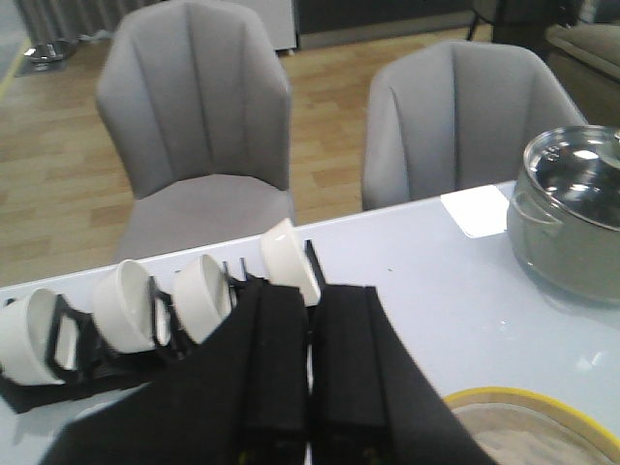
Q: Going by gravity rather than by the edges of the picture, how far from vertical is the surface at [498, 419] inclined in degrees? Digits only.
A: 64
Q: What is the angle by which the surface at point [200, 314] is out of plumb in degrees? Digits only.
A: 25
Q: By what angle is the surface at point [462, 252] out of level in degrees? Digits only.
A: 0
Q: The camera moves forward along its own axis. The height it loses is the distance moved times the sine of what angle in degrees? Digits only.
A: 44
